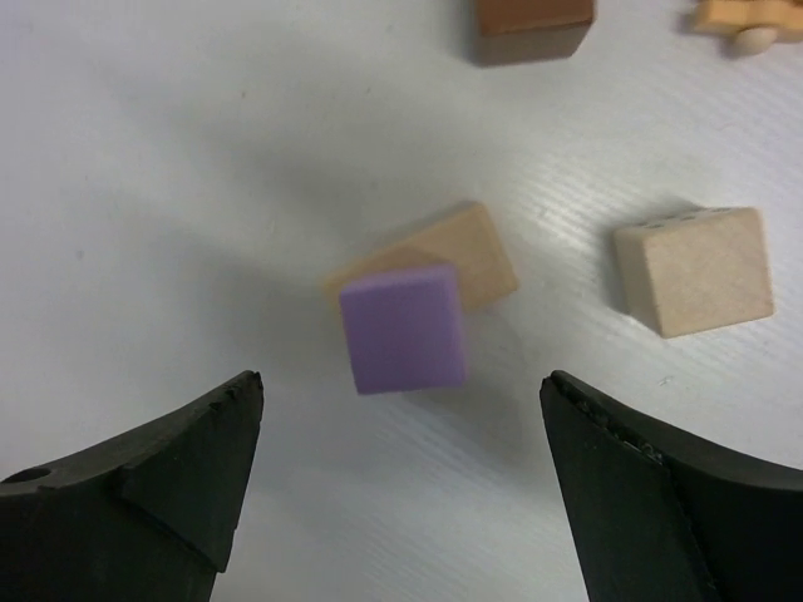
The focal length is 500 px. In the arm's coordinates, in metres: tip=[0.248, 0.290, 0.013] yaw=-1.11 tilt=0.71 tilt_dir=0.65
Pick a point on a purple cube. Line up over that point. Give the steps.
Purple cube: at (404, 329)
Going straight down, the gripper lands at: (401, 381)
Offset right in the image ≈ 0.004 m
Offset up in the image ≈ 0.019 m
Image right, in the arm's axes = (cos(yaw), sin(yaw)) = (cos(-1.11), sin(-1.11)) = (0.445, -0.896)
Image up, in the arm's axes = (-sin(yaw), cos(yaw)) = (0.896, 0.445)
Move = offset right * image right + offset up * image up = 0.004 * (0.445, -0.896) + 0.019 * (0.896, 0.445) = (0.019, 0.005) m
New position = tip + move = (0.248, 0.290) + (0.019, 0.005) = (0.267, 0.295) m
Distance to move = sqrt(0.019^2 + 0.005^2) = 0.01965 m
Already lined up (within 0.02 m)? 0.01965 < 0.02, so yes
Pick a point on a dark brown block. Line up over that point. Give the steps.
Dark brown block: at (532, 25)
Going straight down, the gripper lands at: (401, 381)
Offset right in the image ≈ 0.036 m
Offset up in the image ≈ 0.096 m
Image right, in the arm's axes = (cos(yaw), sin(yaw)) = (cos(-1.11), sin(-1.11)) = (0.445, -0.896)
Image up, in the arm's axes = (-sin(yaw), cos(yaw)) = (0.896, 0.445)
Move = offset right * image right + offset up * image up = 0.036 * (0.445, -0.896) + 0.096 * (0.896, 0.445) = (0.102, 0.010) m
New position = tip + move = (0.248, 0.290) + (0.102, 0.010) = (0.350, 0.300) m
Distance to move = sqrt(0.102^2 + 0.010^2) = 0.102 m
Already lined up (within 0.02 m)? 0.102 >= 0.02, so no
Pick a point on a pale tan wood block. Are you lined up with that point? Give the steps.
Pale tan wood block: at (483, 248)
Going straight down, the gripper lands at: (401, 381)
Offset right in the image ≈ 0.024 m
Offset up in the image ≈ 0.039 m
Image right, in the arm's axes = (cos(yaw), sin(yaw)) = (cos(-1.11), sin(-1.11)) = (0.445, -0.896)
Image up, in the arm's axes = (-sin(yaw), cos(yaw)) = (0.896, 0.445)
Move = offset right * image right + offset up * image up = 0.024 * (0.445, -0.896) + 0.039 * (0.896, 0.445) = (0.046, -0.004) m
New position = tip + move = (0.248, 0.290) + (0.046, -0.004) = (0.294, 0.286) m
Distance to move = sqrt(0.046^2 + (-0.004)^2) = 0.046 m
Lined up (within 0.02 m)? 0.046 >= 0.02, so no
